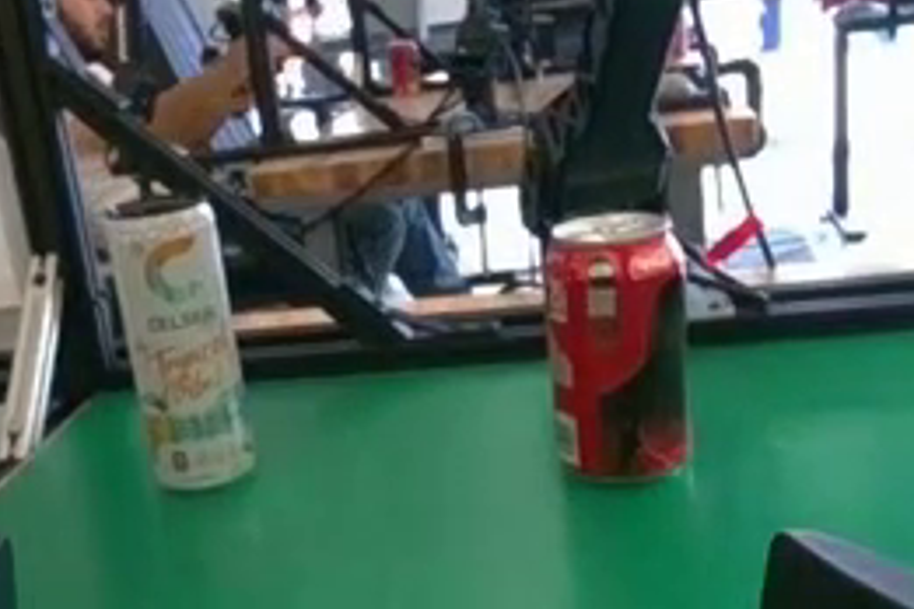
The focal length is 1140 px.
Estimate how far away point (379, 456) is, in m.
0.651
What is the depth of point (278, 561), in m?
0.549
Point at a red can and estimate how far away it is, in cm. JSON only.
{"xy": [614, 264], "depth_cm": 52.8}
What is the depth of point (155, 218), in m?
0.599
